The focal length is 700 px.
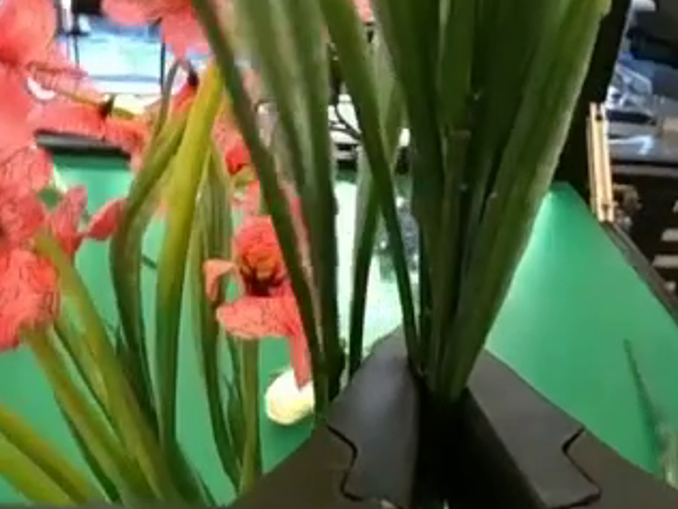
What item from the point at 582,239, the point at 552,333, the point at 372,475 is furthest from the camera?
the point at 582,239

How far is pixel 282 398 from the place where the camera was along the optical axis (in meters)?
0.510

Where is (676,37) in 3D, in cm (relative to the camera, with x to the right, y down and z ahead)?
(137.2, -88.0, 274.2)

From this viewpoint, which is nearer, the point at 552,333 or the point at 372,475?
the point at 372,475

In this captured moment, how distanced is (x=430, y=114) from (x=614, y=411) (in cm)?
52.3

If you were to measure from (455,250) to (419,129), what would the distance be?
16 mm

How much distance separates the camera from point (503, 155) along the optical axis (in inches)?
3.38

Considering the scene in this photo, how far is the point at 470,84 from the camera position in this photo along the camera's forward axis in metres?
0.085

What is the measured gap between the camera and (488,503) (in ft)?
0.241

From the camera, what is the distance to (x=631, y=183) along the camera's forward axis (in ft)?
3.044

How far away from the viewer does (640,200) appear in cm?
93.9

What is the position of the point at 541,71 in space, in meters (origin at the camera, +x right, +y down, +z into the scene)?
(0.024, -0.022, 0.082)

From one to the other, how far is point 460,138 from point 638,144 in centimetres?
99.5

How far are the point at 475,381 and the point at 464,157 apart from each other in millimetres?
28

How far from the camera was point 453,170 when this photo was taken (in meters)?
0.087

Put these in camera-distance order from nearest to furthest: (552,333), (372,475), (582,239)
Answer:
1. (372,475)
2. (552,333)
3. (582,239)

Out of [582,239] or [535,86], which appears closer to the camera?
[535,86]

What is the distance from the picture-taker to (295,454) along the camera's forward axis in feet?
0.227

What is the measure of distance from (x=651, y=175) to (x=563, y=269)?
29.3cm

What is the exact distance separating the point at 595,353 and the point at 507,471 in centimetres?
58.5

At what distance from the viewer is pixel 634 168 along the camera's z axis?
92.6cm

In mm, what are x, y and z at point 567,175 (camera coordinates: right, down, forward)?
(306, -106, 917)
